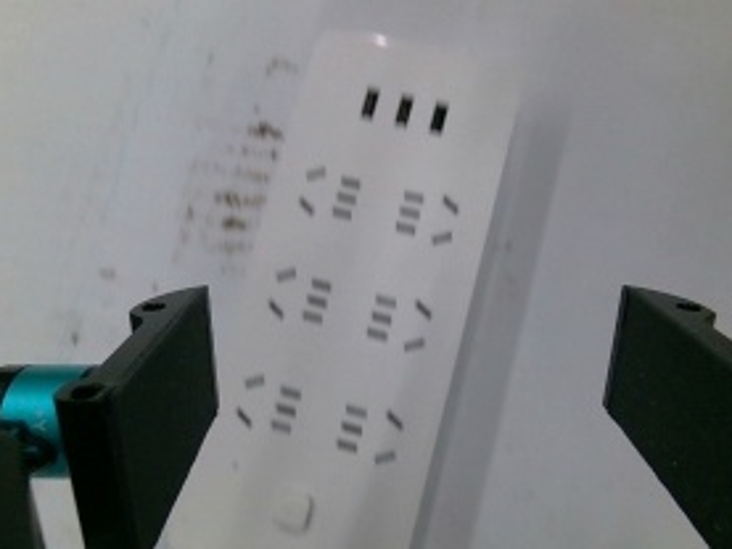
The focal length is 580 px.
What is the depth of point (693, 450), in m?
0.086
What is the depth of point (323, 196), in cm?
22.3
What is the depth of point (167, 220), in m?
0.258
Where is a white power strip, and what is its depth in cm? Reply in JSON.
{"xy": [363, 328], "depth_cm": 21.4}
